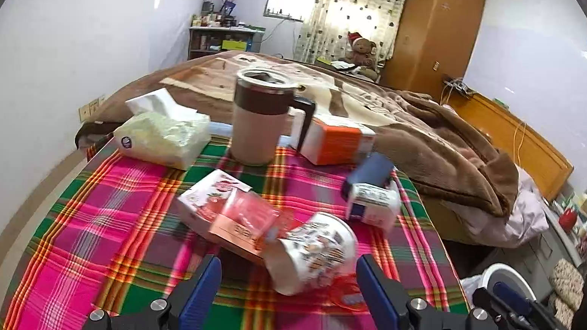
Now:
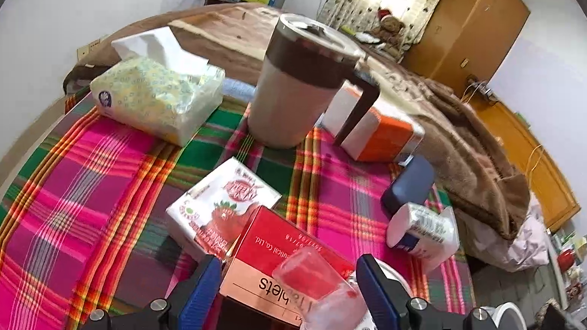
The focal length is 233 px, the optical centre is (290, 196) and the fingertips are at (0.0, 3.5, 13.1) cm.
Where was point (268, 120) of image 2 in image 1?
[242, 146]
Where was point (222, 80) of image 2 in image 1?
[208, 123]
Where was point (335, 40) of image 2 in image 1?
[278, 79]
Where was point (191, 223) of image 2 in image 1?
[193, 204]
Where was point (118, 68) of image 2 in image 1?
[133, 120]
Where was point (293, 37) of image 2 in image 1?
[247, 85]
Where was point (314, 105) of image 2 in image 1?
[271, 129]
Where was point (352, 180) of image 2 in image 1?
[314, 179]
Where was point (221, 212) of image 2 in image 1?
[212, 199]
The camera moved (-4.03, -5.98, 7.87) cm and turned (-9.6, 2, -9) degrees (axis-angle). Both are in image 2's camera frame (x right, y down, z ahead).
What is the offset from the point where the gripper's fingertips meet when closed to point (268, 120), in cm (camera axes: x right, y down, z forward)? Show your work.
In image 1: (242, 146)
Lens distortion: small
Corrected for the turn = (242, 146) rotated by (9.6, -2, 9) degrees = (243, 95)
Disparity in x = 243 − 268 = -25 px
Pixels from centre = 243 − 290 = -47 px
Depth = (focal length × move right − pixels from centre × move ahead) ÷ disparity = (233 × (-4.03) − (-47) × 7.87) ÷ (-25) = (-938.99 − (-369.89)) ÷ (-25) = -569.1 ÷ (-25) = 22.8 cm
Right of the camera ≈ -2.3 cm
Down from the camera ≈ -7.7 cm
From the fingertips = (right, down, depth) − fingertips = (-2.3, -7.7, 22.8) − (0.0, 3.5, 13.1) = (-2.3, -11.2, 9.7) cm
Would the fingertips close on that exact spot? no
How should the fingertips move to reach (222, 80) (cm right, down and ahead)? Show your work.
In image 1: (208, 123)
Lens distortion: too large to triangulate
Depth ≈ 22.8 cm
Right of the camera ≈ -7.6 cm
Down from the camera ≈ -13.0 cm
From the fingertips = (right, down, depth) − fingertips = (-7.6, -13.0, 22.8) − (0.0, 3.5, 13.1) = (-7.6, -16.5, 9.7) cm
Would the fingertips close on that exact spot? no
